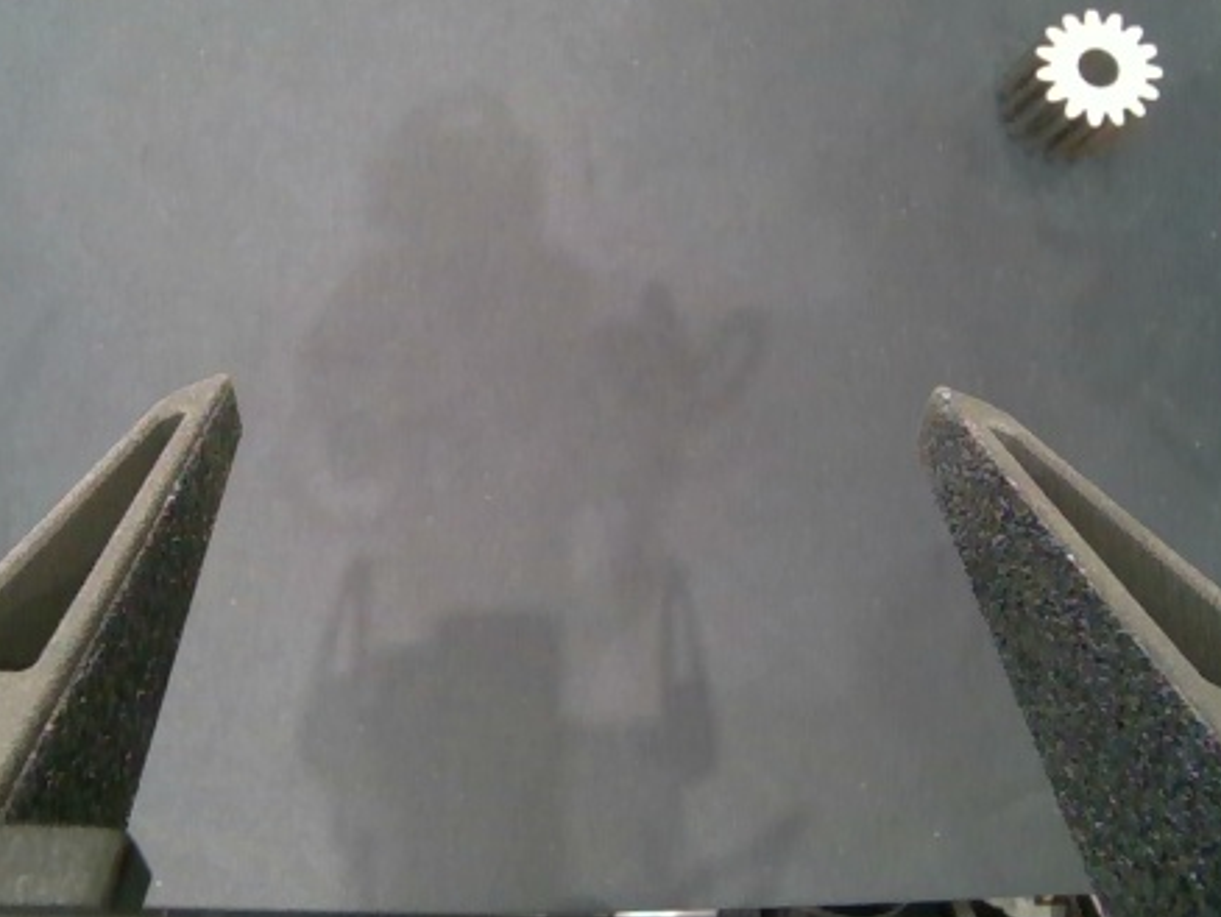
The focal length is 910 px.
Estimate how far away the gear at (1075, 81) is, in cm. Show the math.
Real size ≈ 3.9 cm
Opposite edges: (1037, 49), (1126, 124)
Size in the image = √((1126 - 1037)² + (124 - 49)²) = 116 px
Distance from the camera = focal length · real size / size in the image = 910 · 3.9 / 116 = 30.6 cm
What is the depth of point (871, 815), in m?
0.29
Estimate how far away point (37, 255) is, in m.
0.31
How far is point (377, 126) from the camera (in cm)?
32.2
